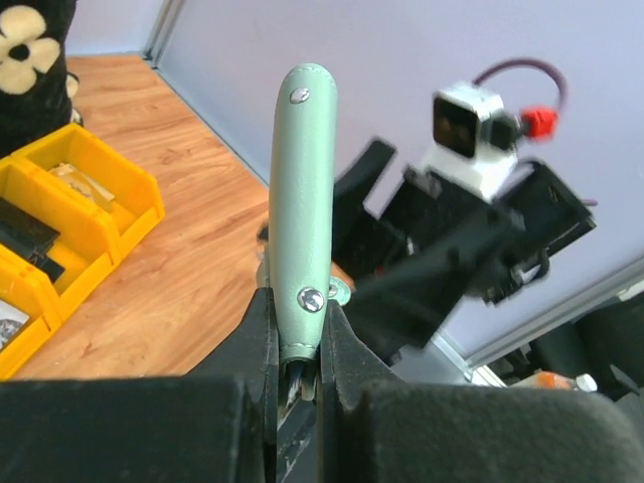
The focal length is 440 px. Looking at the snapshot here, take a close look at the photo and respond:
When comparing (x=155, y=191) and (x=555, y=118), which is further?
(x=155, y=191)

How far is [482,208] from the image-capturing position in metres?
0.261

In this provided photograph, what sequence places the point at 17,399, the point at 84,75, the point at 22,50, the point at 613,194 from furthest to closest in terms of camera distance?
the point at 84,75, the point at 613,194, the point at 22,50, the point at 17,399

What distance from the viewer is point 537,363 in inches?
88.13

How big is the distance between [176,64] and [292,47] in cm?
31.2

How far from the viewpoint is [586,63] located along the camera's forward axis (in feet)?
2.265

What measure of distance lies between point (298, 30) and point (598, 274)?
0.727 metres

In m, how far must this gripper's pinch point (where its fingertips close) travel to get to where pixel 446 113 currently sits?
0.201

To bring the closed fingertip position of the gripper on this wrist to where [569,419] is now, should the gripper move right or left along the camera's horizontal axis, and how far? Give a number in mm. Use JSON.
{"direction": "right", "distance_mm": 25}

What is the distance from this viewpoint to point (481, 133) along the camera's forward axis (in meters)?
0.279

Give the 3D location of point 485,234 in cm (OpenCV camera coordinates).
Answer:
(9.3, -0.4, 25.1)

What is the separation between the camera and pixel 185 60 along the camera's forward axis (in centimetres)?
99.6

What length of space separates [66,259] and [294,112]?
529 mm

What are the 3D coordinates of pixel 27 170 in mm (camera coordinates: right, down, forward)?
(-359, -87, 511)

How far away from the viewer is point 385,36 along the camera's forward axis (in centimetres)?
79.9

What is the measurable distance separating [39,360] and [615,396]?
2.426 meters

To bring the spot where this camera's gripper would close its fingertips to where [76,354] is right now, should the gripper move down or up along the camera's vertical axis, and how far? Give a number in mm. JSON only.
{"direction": "down", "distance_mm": 113}

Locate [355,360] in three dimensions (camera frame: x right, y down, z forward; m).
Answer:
(0.007, 0.024, 0.087)

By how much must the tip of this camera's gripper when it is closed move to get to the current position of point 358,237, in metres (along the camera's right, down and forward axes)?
(0.034, -0.023, 0.179)

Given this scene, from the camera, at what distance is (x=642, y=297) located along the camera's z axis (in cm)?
247.1

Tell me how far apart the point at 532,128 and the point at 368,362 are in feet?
0.811

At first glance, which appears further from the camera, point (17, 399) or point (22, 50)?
point (22, 50)

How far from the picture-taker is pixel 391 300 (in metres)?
0.244

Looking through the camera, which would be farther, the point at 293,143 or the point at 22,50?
the point at 22,50

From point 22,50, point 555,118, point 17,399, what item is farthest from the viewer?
point 22,50

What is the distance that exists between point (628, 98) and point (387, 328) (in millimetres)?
666

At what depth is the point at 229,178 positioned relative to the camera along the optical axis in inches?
34.23
